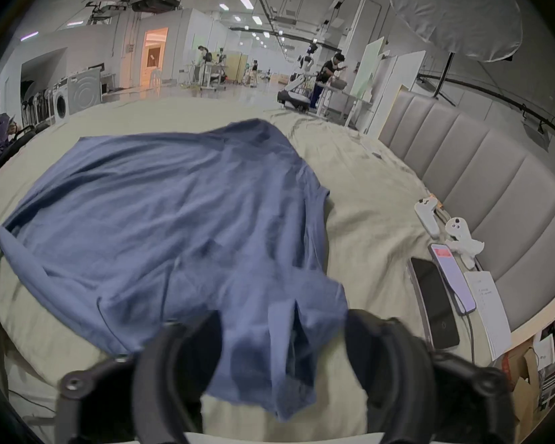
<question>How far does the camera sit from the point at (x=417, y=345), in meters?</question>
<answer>Around 0.052 m.</answer>
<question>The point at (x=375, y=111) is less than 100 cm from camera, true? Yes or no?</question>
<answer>no</answer>
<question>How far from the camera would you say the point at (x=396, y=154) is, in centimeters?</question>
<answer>Maybe 76.6 cm.</answer>
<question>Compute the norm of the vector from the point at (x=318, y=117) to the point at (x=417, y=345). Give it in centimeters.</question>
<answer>Approximately 414.2 cm.</answer>
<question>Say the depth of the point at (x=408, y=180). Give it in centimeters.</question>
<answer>It's about 55.7 cm away.</answer>
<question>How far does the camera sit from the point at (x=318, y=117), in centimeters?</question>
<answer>It's about 347.8 cm away.</answer>
